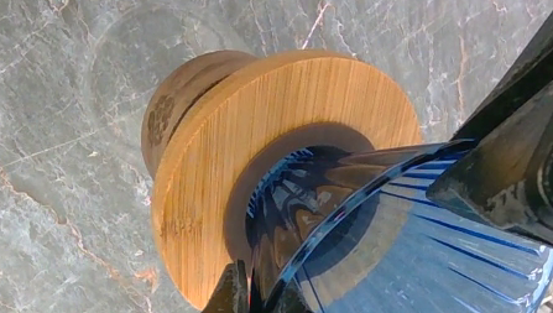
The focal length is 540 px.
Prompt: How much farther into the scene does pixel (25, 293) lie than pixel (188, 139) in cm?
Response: Roughly 14.8 cm.

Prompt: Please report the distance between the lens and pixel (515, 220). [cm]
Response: Roughly 8.1 cm.

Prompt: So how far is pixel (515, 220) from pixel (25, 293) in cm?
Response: Roughly 29.4 cm.

